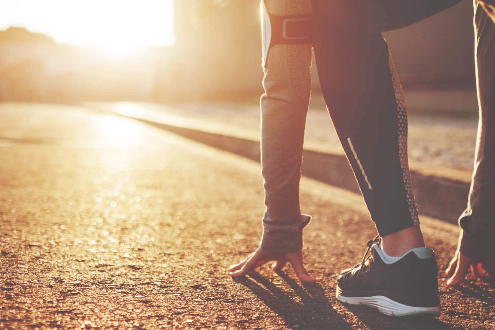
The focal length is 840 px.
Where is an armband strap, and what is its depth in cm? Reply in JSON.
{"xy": [282, 28], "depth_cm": 123.6}
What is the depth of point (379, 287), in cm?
122.0
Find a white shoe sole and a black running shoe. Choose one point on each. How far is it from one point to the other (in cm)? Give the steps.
White shoe sole: at (388, 305), depth ≈ 121.1 cm
Black running shoe: at (393, 283), depth ≈ 120.1 cm
Difference in the image plane ≈ 3.4 cm
Depth difference = 121.1 - 120.1 = 1.0 cm
Straight-line distance = sqrt(difference in the image plane^2 + depth difference^2) = sqrt(3.4^2 + 1.0^2) = 3.5 cm
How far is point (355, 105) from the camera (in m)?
1.151
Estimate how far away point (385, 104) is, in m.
1.161
